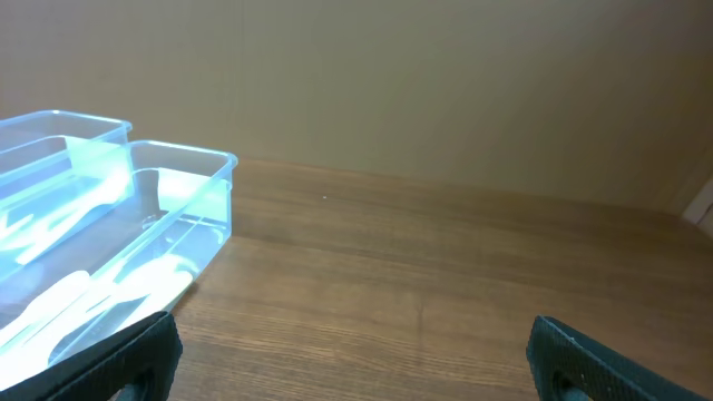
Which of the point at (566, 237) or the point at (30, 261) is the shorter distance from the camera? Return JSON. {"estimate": "point at (30, 261)"}
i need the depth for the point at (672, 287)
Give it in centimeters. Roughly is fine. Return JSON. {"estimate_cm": 44}
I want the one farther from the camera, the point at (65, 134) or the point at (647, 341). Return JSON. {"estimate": "point at (65, 134)"}
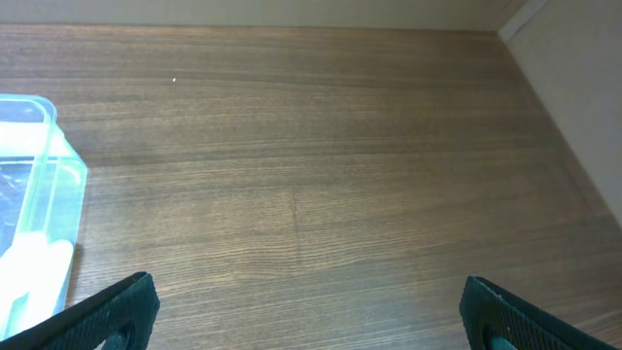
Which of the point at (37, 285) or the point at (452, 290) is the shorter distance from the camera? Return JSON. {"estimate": "point at (37, 285)"}
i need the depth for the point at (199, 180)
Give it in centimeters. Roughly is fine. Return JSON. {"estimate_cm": 37}
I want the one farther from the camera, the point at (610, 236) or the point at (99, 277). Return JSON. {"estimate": "point at (610, 236)"}
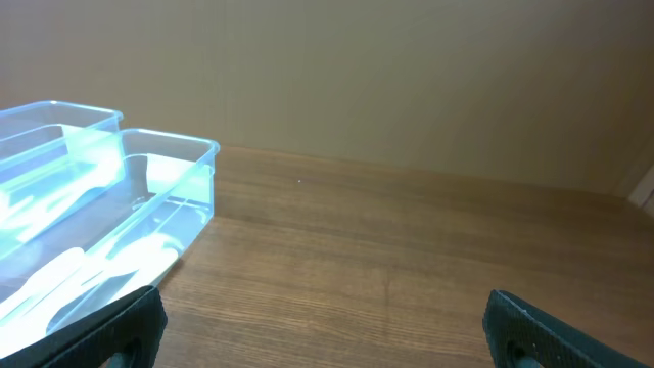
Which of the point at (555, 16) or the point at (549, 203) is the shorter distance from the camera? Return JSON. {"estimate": "point at (555, 16)"}
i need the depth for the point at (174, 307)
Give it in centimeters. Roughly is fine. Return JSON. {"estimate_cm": 31}
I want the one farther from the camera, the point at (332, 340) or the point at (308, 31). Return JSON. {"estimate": "point at (308, 31)"}
